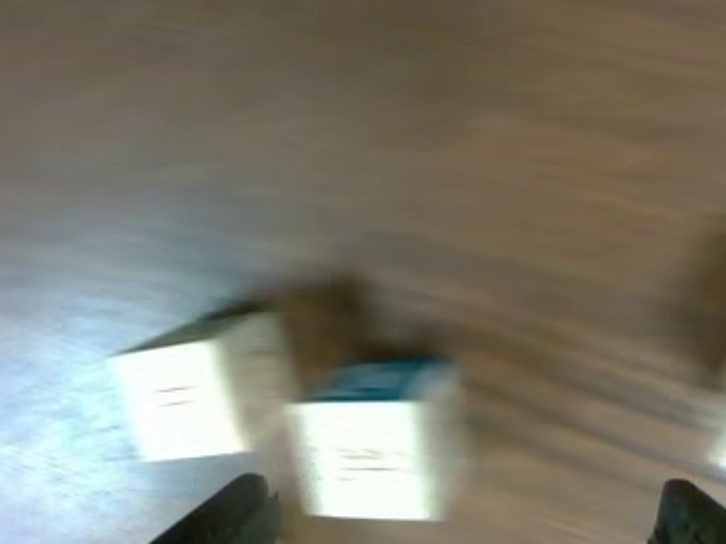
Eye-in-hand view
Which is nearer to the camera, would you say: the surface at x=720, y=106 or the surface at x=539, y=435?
The surface at x=720, y=106.
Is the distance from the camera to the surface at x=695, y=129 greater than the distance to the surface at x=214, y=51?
No.
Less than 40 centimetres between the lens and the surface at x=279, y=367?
Yes.
